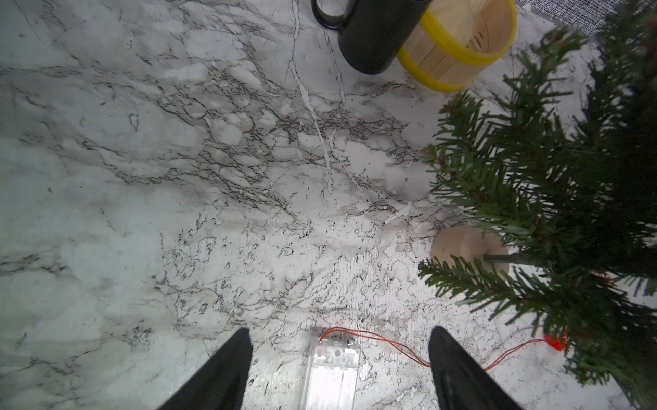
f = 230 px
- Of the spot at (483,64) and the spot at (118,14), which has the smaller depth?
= spot at (118,14)
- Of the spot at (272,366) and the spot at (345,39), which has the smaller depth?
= spot at (272,366)
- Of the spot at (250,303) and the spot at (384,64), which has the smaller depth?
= spot at (250,303)
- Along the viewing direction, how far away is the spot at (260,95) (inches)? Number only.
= 9.9
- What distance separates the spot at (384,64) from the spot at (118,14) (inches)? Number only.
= 10.8
